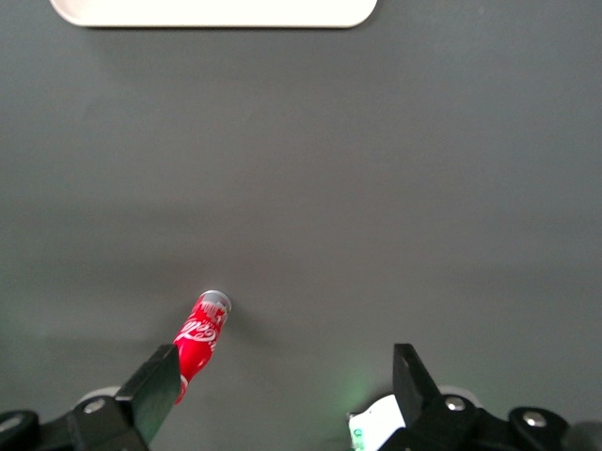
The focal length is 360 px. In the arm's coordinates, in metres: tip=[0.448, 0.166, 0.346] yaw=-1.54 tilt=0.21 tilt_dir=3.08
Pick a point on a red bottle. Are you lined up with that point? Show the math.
Red bottle: at (195, 340)
Going straight down, the gripper lands at: (303, 177)
Gap right in the picture ≈ -0.140 m
Gap up in the picture ≈ -0.187 m
Picture right, in the arm's axes = (cos(yaw), sin(yaw)) = (cos(-1.54), sin(-1.54)) = (0.031, -1.000)
Picture up, in the arm's axes = (-sin(yaw), cos(yaw)) = (1.000, 0.031)
Move = gap right × picture right + gap up × picture up = -0.140 × (0.031, -1.000) + (-0.187) × (1.000, 0.031) = (-0.191, 0.134) m
New position = tip + move = (0.448, 0.166) + (-0.191, 0.134) = (0.257, 0.300) m
Distance to move = √((-0.191)² + 0.134²) = 0.233 m
Lined up (within 0.02 m)? 0.233 ≥ 0.02, so no
